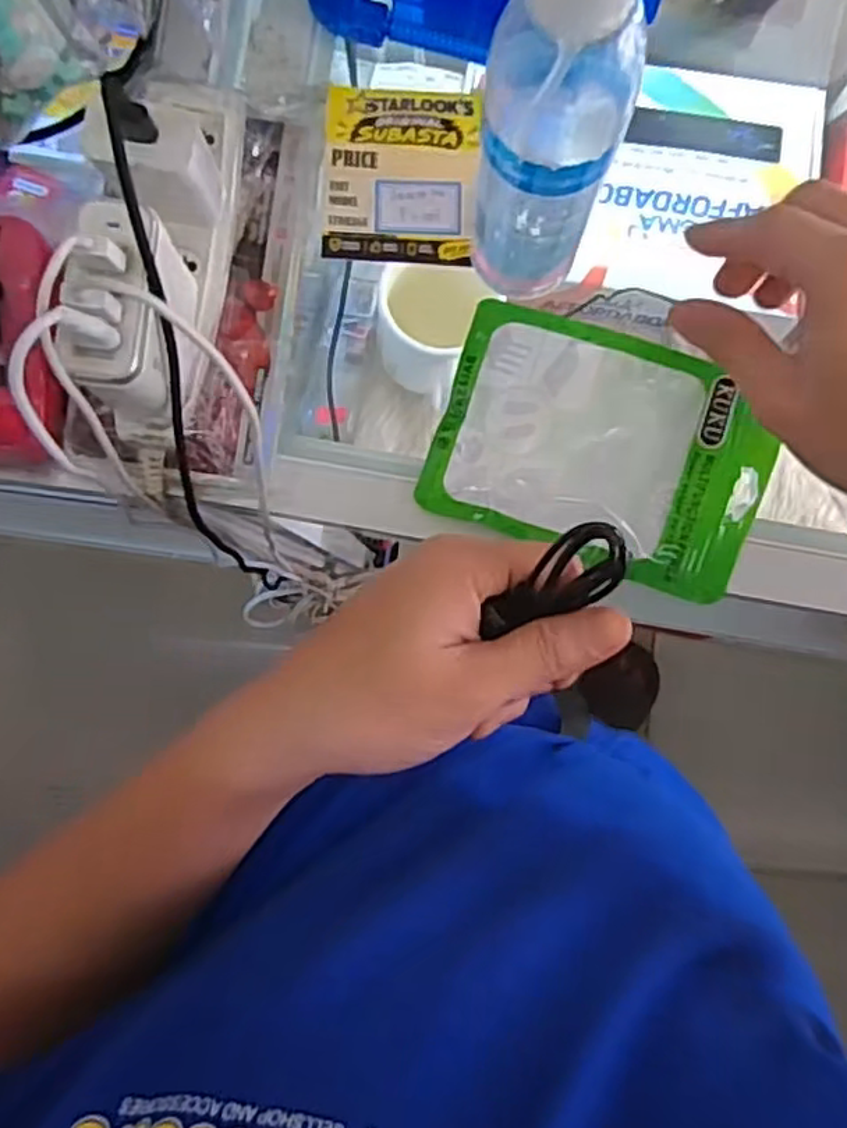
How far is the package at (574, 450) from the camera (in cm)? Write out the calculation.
Endpoints: (449, 394), (761, 501)
Physical span: about 14.6 cm
Span in pixels = sqrt((761 - 449)^2 + (501 - 394)^2) = 330 px
Focal length: about 820 px
Depth = focal length * physical span / span in pixels = 820 * 14.6 / 330 = 36.3 cm
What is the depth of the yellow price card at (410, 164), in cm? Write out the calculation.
Endpoints: (403, 90), (403, 263)
Physical span: about 8.0 cm
Span in pixels = 263 - 90 = 173 px
Depth = focal length * physical span / span in pixels = 820 * 8.0 / 173 = 37.9 cm
